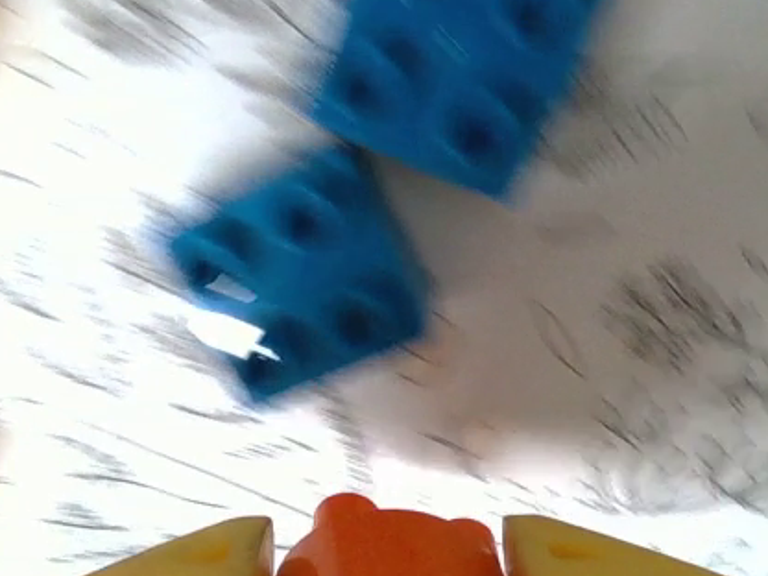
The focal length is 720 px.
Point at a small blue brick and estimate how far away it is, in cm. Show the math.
Pixel: (305, 257)
Endpoints: (257, 187), (349, 363)
Apparent size = sqrt((349 - 257)^2 + (363 - 187)^2) = 199 px
Physical size ≈ 2.8 cm
Distance from the camera = focal length * physical size / apparent size = 720 * 2.8 / 199 = 10.1 cm
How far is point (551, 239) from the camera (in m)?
0.115
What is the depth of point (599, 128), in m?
0.110
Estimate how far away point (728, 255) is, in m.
0.112
